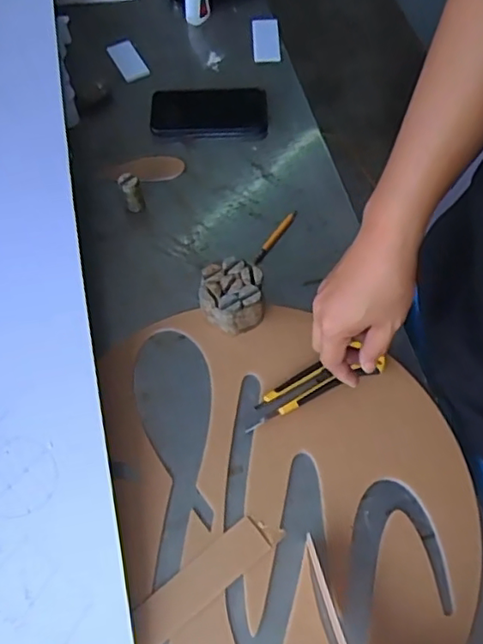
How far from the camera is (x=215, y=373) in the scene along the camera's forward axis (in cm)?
65.0

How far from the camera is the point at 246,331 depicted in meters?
0.672

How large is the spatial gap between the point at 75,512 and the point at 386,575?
11.81 inches

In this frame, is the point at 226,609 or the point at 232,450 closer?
the point at 226,609

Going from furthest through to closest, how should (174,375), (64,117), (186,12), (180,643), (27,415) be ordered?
(186,12) > (64,117) > (174,375) > (27,415) > (180,643)

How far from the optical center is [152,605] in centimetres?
54.7

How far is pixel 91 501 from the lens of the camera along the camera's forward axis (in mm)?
570

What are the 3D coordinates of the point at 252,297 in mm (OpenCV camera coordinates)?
(12, -27, 633)

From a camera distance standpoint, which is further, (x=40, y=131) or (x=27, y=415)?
(x=40, y=131)

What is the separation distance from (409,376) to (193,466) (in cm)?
24.7

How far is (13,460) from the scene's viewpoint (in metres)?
0.573

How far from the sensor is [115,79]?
0.836 metres

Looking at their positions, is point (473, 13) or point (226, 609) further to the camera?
point (226, 609)

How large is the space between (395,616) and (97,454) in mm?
319

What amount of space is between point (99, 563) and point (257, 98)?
63.3 cm

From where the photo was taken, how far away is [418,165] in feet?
1.467

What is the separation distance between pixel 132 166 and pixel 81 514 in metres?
0.448

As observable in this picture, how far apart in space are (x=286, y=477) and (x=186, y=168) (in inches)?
16.74

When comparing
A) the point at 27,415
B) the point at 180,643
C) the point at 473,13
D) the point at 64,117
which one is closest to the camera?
the point at 473,13

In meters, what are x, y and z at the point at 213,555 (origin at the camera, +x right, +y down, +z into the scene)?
(-0.027, 0.223, 0.566)

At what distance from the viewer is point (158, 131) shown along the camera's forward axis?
0.801m

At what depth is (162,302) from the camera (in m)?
0.690

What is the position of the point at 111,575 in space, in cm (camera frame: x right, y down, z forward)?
(-12.2, 23.6, 55.0)
